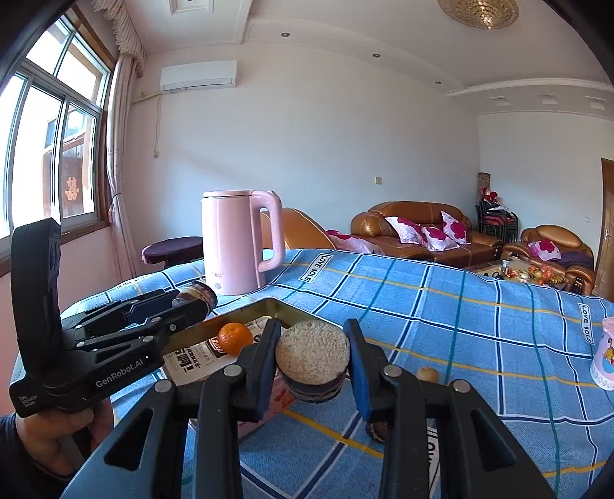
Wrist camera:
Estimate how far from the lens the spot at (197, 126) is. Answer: Looks like 6.1 feet.
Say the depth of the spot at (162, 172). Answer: The camera is 6.1 feet from the spot at (162, 172).
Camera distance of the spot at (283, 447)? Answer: Approximately 0.5 feet.
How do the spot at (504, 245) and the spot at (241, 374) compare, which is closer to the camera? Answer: I'd say the spot at (241, 374).
